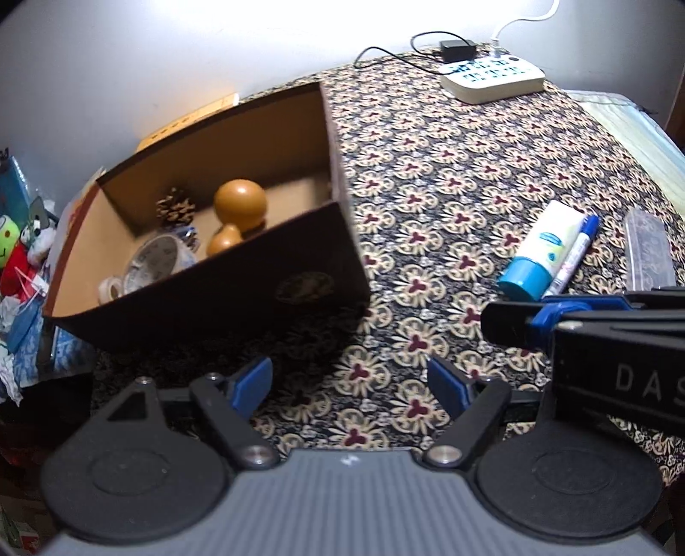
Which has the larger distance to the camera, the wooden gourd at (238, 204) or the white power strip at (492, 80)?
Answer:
the white power strip
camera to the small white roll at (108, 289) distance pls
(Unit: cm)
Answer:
29 cm
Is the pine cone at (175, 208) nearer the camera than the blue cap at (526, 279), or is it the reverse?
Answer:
the blue cap
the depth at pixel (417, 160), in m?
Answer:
0.34 m
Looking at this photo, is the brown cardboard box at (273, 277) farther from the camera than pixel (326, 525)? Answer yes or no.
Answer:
yes
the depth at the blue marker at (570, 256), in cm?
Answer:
23 cm
